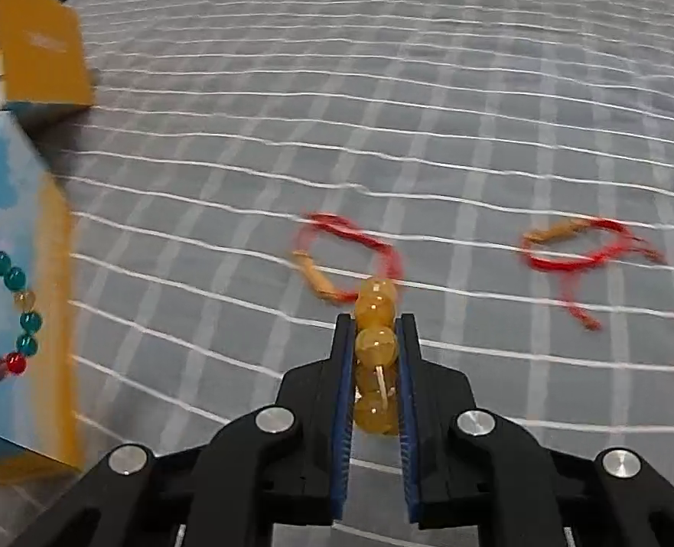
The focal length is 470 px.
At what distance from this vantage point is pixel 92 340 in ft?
0.946

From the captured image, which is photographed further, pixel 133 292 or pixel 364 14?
pixel 364 14

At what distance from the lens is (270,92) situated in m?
0.422

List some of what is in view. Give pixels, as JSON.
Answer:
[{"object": "yellow bead bracelet", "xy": [376, 352]}]

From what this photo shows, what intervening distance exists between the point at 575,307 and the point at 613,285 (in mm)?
32

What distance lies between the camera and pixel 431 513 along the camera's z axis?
0.065 metres

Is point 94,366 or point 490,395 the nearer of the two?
point 490,395

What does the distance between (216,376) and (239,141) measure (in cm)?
20.6

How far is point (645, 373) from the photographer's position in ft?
0.720

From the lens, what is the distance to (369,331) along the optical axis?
111 mm

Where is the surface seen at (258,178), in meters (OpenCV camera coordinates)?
(-0.061, -0.071, 0.351)

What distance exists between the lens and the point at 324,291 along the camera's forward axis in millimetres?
278

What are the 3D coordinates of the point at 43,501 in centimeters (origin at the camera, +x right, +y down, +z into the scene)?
(-18.6, 14.8, 22.9)

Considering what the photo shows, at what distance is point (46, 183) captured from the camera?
31.9 cm

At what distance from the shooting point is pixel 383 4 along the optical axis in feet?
1.675

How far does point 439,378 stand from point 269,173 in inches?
11.33

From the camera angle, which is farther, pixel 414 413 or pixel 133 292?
pixel 133 292
